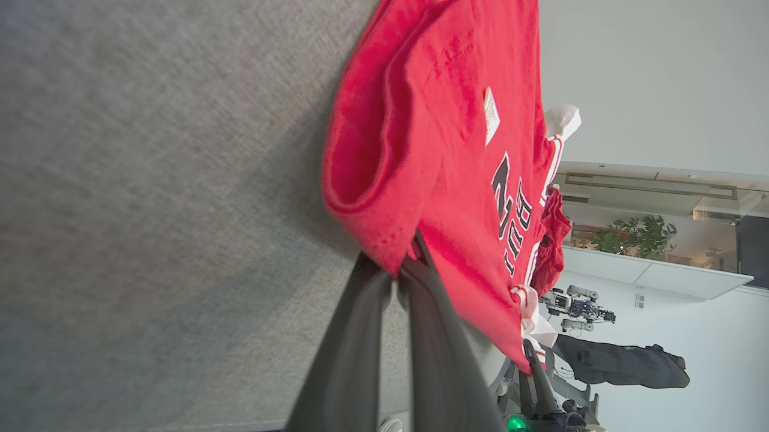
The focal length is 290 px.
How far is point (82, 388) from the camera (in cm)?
6.5
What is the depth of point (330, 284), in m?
0.111
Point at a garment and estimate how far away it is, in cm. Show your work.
Pixel: (602, 362)
Endpoints: (620, 384), (624, 346)
Size in pixels = √((624 − 620)² + (384 − 346)²) = 38 px
True size ≈ 20.2 cm
Depth = focal length × true size ÷ size in pixels = 290 × 20.2 ÷ 38 = 154.2 cm
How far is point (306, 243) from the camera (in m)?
0.096
